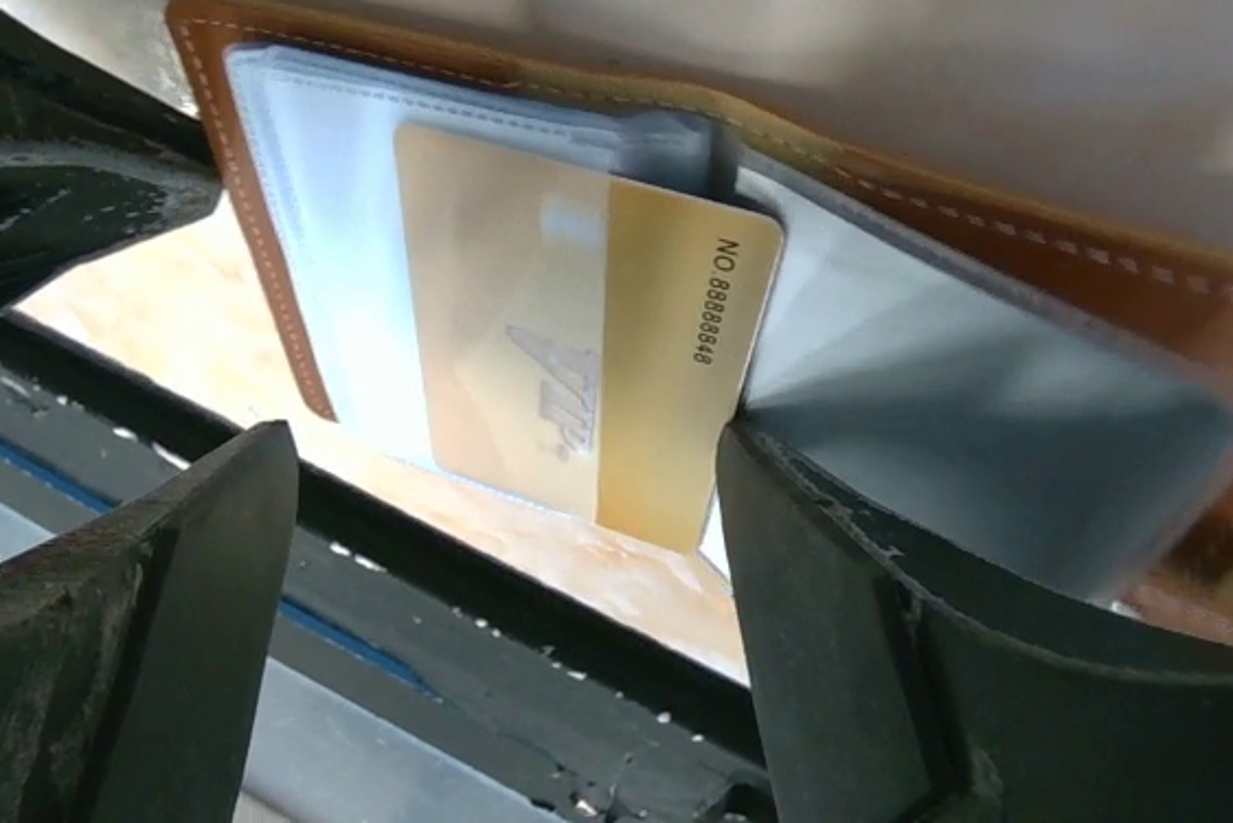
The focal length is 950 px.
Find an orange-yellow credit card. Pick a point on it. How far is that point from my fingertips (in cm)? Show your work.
Where the fingertips would meet: pixel (504, 434), depth ≈ 14.9 cm
Orange-yellow credit card: pixel (589, 275), depth ≈ 13.3 cm
Forward = object depth - fingertip depth = 13.3 - 14.9 = -1.6 cm
Right of the fingertips ≈ 1.2 cm
Down from the fingertips ≈ -2.4 cm
Distance = sqrt(forward^2 + right^2 + down^2) = sqrt((-1.6)^2 + 1.2^2 + (-2.4)^2) = 3.1 cm
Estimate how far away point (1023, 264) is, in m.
0.108
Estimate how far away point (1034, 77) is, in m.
0.101
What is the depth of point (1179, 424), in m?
0.107
